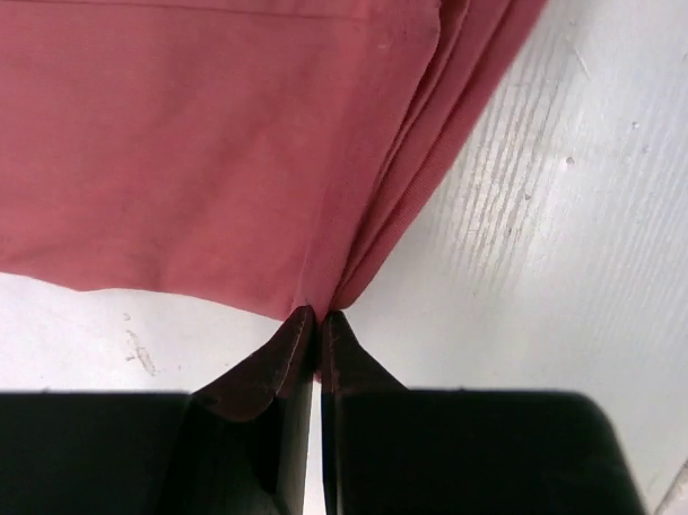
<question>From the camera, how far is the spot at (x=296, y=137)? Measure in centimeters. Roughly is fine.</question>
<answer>18 cm</answer>
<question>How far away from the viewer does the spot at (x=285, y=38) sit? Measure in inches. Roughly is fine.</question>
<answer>6 in</answer>
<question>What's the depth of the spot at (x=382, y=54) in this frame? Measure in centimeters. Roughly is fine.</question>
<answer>16 cm</answer>
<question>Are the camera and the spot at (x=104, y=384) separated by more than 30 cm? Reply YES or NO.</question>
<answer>NO</answer>
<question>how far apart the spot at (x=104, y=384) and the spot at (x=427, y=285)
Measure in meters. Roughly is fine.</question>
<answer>0.18 m</answer>
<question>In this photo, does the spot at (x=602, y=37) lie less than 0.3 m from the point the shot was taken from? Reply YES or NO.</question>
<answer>YES</answer>
